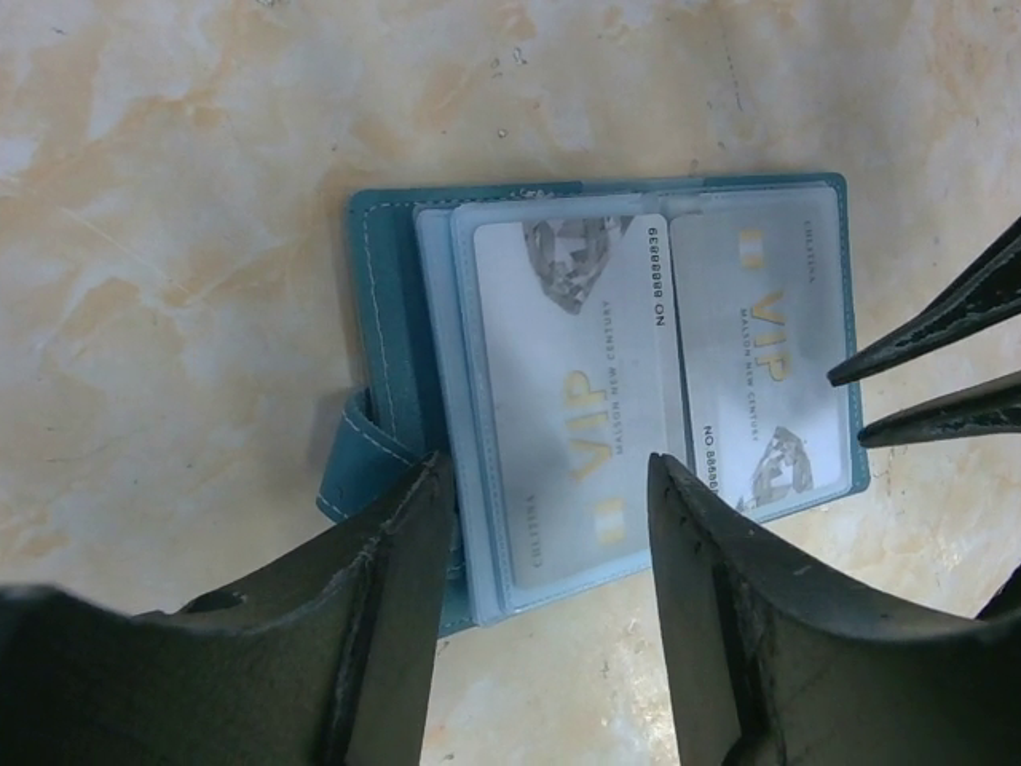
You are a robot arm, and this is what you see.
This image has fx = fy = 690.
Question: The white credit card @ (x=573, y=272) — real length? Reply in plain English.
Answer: 3.3 in.

